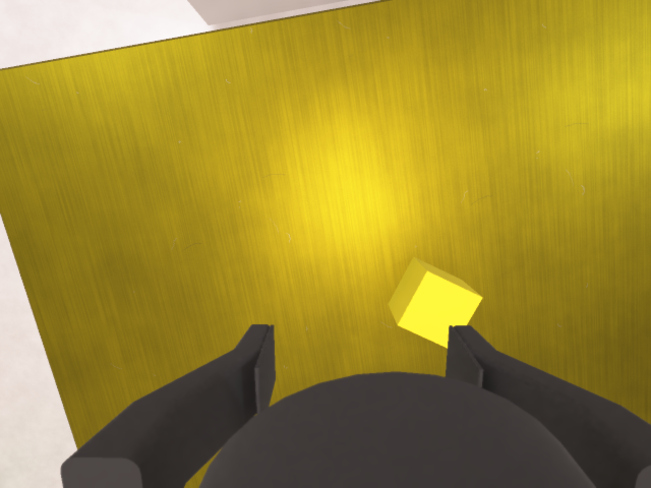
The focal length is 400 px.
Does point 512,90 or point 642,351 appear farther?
point 642,351

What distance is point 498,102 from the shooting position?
0.881 feet

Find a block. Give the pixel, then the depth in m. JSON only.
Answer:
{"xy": [432, 302], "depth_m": 0.254}

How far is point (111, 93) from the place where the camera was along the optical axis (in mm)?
267

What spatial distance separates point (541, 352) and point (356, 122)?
0.223 m

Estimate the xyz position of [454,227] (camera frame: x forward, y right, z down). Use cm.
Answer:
(28.5, 9.3, -1.2)

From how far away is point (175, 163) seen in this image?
27.7 centimetres

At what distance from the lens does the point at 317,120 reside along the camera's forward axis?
27.1 cm

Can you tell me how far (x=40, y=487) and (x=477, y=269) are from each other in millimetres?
1685

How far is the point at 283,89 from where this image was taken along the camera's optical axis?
267 millimetres

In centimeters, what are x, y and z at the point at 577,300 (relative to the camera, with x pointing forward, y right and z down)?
(29.6, 18.8, 4.2)

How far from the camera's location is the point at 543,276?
0.960 feet

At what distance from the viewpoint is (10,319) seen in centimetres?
120.8

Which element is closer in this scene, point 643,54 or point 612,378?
point 643,54

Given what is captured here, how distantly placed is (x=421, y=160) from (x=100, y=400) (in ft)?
1.008

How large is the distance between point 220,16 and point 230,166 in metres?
0.916

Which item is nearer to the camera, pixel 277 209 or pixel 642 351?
pixel 277 209

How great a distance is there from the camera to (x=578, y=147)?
275mm
